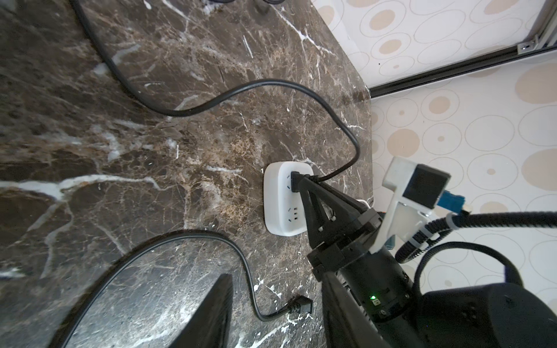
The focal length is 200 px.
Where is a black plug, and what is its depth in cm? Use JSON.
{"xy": [302, 303], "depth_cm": 30.7}
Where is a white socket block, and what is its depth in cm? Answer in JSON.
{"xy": [283, 207], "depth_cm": 25.3}
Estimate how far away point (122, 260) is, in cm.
14.8
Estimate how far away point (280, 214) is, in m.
0.250
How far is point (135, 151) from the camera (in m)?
0.157
